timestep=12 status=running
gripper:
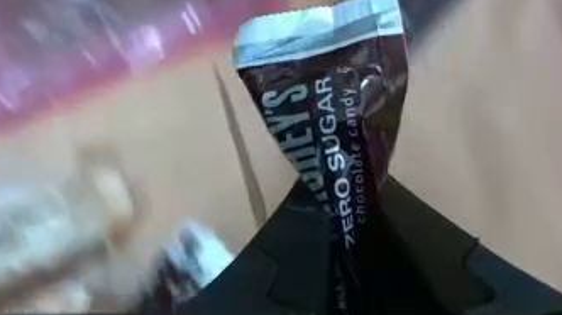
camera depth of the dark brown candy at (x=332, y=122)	0.091 m.
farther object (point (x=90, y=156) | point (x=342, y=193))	Point (x=90, y=156).
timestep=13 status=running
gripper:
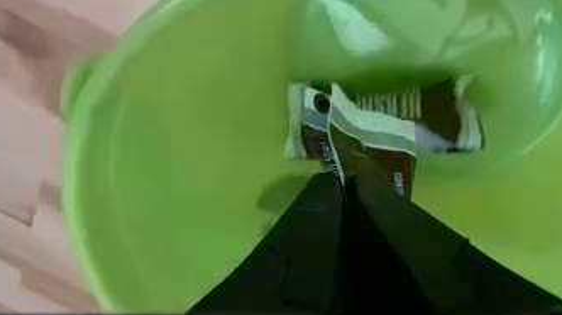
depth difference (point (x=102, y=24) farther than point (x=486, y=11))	0.060 m.
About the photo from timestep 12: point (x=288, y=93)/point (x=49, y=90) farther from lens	Point (x=49, y=90).
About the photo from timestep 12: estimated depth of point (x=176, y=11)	0.172 m.
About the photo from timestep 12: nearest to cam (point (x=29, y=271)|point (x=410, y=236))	Point (x=410, y=236).
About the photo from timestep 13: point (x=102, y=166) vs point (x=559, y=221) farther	Point (x=559, y=221).
